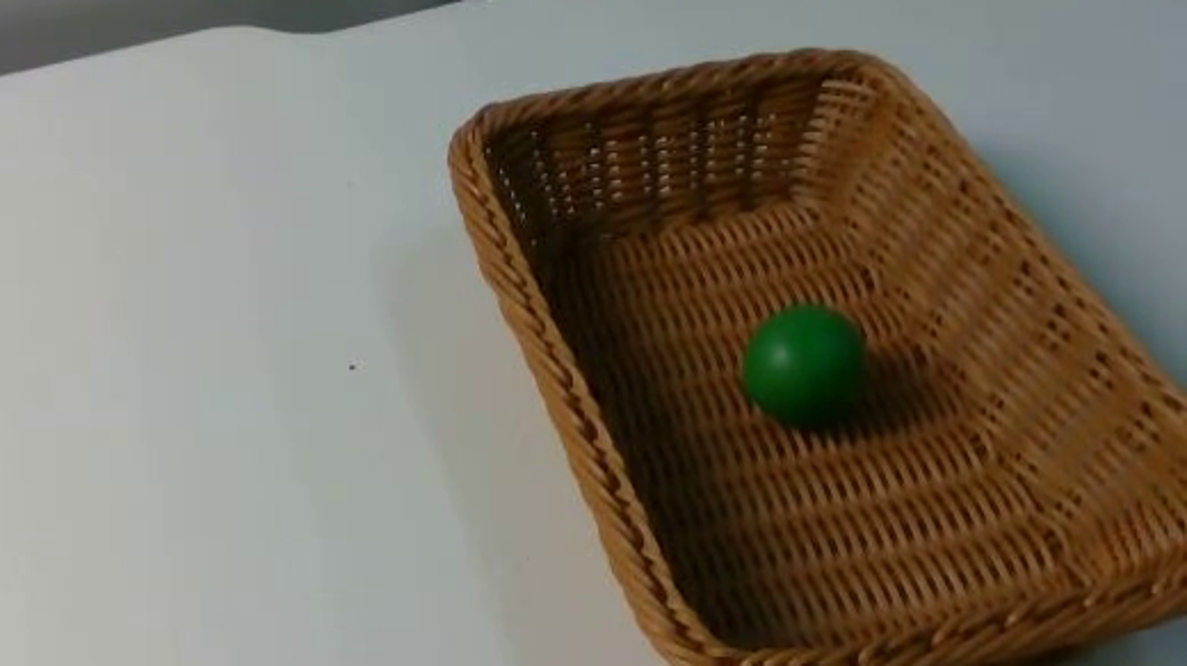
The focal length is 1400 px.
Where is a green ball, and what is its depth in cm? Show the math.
Pixel: (804, 370)
Edges: (779, 420), (834, 310)
Span in the image = sqrt((834 - 779)**2 + (420 - 310)**2) = 123 px
True span ~ 4.4 cm
Depth = focal length * true span / span in the image = 1400 * 4.4 / 123 = 50.1 cm
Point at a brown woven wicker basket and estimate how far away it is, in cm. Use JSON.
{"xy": [991, 523], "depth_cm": 49.5}
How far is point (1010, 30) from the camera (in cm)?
70.3
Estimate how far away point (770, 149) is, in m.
0.592
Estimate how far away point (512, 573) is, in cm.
49.5
